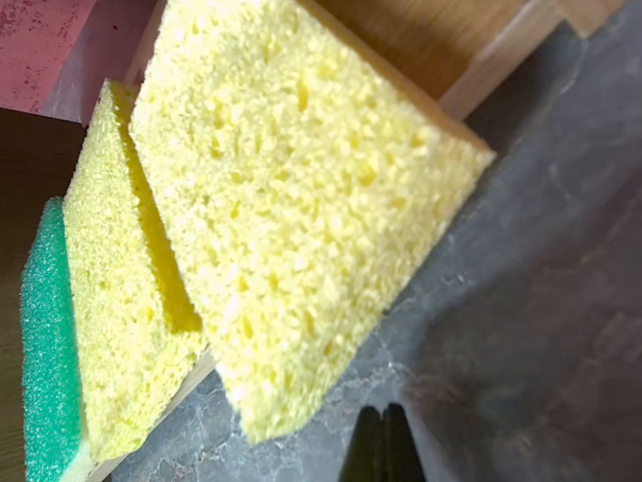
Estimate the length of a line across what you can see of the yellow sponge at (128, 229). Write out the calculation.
Real size ≈ 12.7 cm
Edge pixels: (113, 83), (149, 431)
Size in the image = √((149 - 113)² + (431 - 83)²) = 350 px
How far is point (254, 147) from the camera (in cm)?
9.6
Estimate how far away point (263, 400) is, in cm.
8.5
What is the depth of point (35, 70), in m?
0.480
